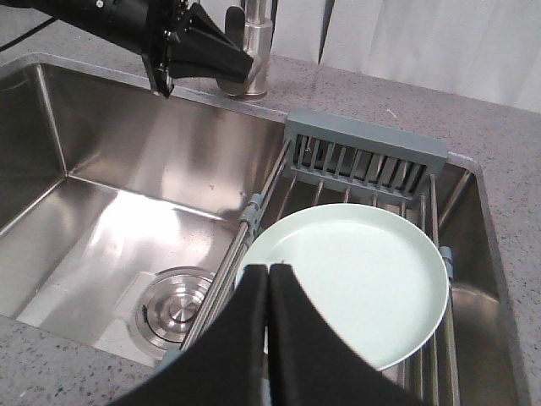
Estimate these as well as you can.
- In terms of distance from the camera, does the spot at pixel column 417, row 377 exceed the spot at pixel column 407, row 254? Reply YES or NO.
- NO
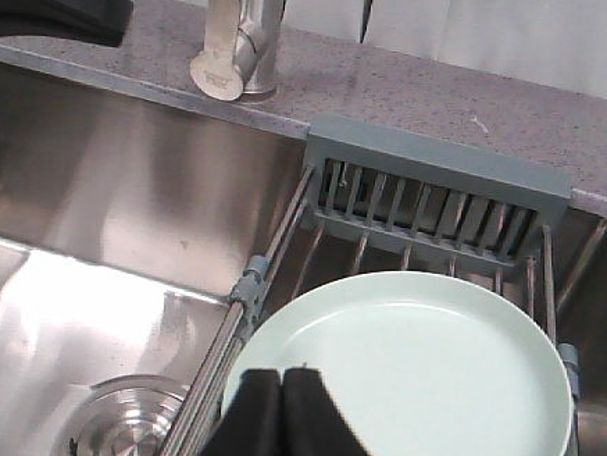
- In terms of distance from the camera, does the spot at pixel column 107, row 402 exceed the spot at pixel column 6, row 32? Reply YES or NO.
- YES
